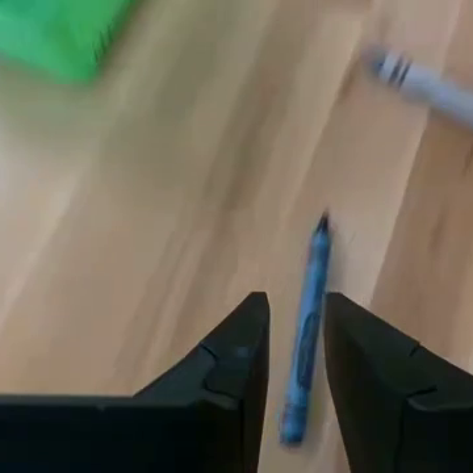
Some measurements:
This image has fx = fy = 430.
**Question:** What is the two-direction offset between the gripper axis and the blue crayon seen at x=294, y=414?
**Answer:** 0.2 centimeters to the right / 6.2 centimeters down

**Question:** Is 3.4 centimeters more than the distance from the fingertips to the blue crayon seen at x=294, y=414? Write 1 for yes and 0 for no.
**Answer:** 0

